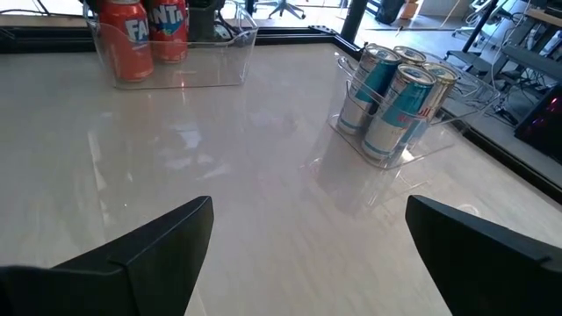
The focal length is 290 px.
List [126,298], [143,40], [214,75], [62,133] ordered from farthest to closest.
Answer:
[214,75] > [143,40] > [62,133] > [126,298]

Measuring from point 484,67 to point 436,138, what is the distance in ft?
11.54

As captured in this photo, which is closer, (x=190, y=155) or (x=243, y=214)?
(x=243, y=214)

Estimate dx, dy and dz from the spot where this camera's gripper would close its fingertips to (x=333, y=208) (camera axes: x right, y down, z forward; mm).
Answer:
(49, 44, 248)

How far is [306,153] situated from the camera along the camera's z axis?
42.8 cm

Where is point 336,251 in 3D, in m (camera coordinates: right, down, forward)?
(0.056, 0.103, 0.314)

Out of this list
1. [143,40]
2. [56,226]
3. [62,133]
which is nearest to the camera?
[56,226]

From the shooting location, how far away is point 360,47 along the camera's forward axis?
2.489 feet

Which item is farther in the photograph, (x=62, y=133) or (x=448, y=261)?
(x=62, y=133)

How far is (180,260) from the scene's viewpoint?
0.08 m

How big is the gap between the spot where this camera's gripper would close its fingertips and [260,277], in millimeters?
196

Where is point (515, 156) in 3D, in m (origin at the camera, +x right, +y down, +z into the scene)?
(0.413, -0.003, 0.507)

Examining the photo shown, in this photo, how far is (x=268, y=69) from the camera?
608 mm

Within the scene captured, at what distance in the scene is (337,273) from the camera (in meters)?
0.29

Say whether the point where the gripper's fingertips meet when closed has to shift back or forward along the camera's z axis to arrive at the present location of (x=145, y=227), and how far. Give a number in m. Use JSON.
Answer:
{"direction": "back", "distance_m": 0.032}

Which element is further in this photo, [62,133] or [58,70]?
[58,70]

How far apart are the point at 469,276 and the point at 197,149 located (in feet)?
1.19

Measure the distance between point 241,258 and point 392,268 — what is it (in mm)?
166

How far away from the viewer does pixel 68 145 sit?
14.01 inches

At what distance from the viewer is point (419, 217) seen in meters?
0.10

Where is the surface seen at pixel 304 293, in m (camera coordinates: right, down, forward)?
(0.018, 0.130, 0.273)

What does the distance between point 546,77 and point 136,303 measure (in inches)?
155.22

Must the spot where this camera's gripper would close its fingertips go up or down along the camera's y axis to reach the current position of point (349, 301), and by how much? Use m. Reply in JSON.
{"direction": "down", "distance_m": 0.120}

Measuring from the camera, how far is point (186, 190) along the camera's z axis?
33.6 cm

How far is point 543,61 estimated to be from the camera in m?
2.56

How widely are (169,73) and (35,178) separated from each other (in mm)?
246

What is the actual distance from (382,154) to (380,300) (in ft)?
0.70
